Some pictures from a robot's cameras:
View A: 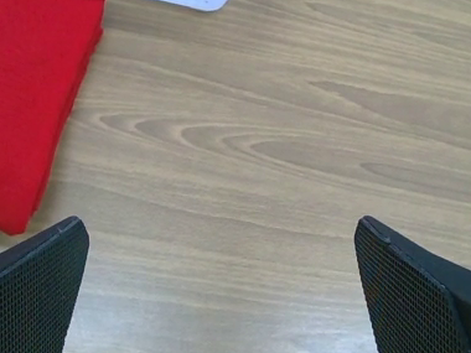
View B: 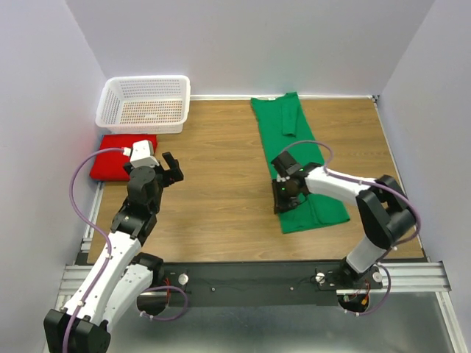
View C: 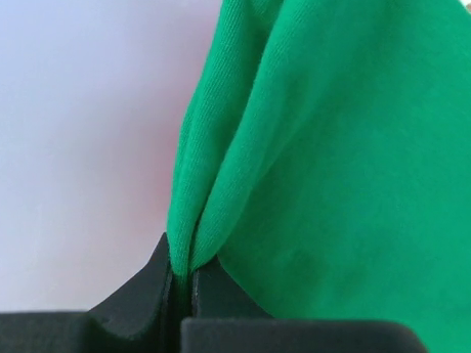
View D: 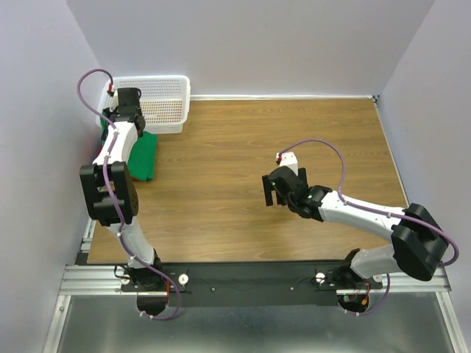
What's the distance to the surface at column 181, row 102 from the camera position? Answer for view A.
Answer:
39.8 centimetres.
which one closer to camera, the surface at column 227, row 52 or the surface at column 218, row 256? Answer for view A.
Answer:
The surface at column 218, row 256.
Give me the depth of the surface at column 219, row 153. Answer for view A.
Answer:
38.6 centimetres.
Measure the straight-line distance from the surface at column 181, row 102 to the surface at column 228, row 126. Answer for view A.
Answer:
4.4 centimetres.
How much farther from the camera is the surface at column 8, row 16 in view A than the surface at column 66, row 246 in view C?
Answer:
9.8 centimetres.
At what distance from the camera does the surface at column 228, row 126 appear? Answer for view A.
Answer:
39.7 centimetres.
